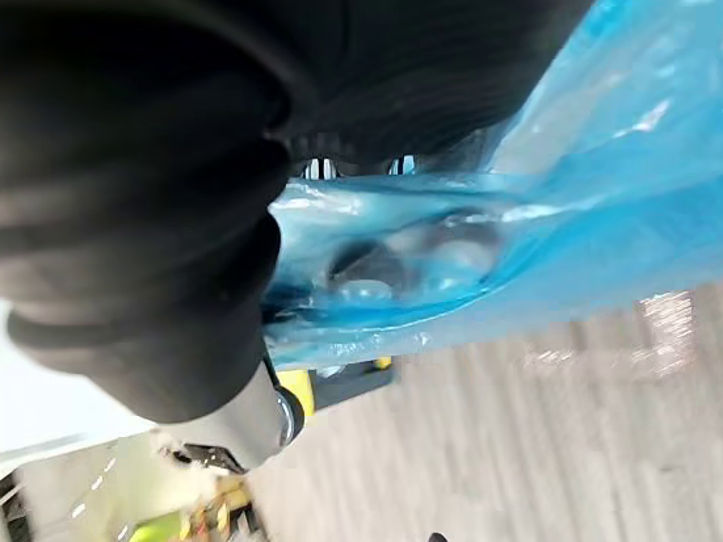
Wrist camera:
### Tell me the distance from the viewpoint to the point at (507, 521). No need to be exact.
Roughly 121cm.

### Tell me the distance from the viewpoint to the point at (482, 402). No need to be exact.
Roughly 121cm.

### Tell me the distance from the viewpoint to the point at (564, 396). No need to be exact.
Roughly 94cm.

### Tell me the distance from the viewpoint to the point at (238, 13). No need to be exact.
Roughly 4cm.

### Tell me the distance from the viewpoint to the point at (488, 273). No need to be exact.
Roughly 12cm.

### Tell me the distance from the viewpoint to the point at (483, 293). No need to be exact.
Roughly 13cm.

